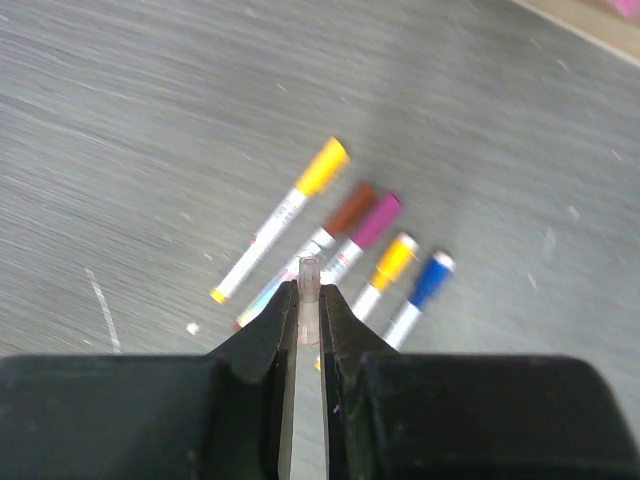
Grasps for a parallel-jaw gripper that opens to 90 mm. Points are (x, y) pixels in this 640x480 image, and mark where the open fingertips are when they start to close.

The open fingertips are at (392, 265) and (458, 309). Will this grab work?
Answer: No

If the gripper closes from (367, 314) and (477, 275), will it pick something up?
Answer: No

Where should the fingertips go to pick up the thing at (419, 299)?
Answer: [[389, 343], [450, 243]]

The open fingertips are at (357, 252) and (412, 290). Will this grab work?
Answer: No

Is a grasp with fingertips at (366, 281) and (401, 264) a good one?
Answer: No

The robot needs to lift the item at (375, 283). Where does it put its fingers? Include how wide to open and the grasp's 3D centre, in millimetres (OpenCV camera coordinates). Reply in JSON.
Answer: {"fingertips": [[368, 255], [402, 283]], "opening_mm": 30, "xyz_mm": [48, 17, 270]}

